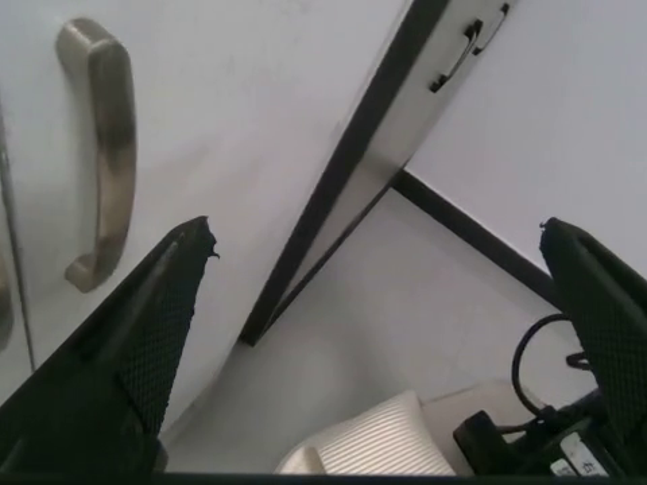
am i right that pixel (18, 208) is further from camera than pixel (22, 344)
Return a boolean.
false
Compute the depth of pixel (33, 249) in camera coordinates. In mm, please.
168mm
Distance from camera to pixel (47, 307): does it exceed 260mm? Return a boolean.
false
What depth does the camera see pixel (53, 235) at, in mm?
173mm
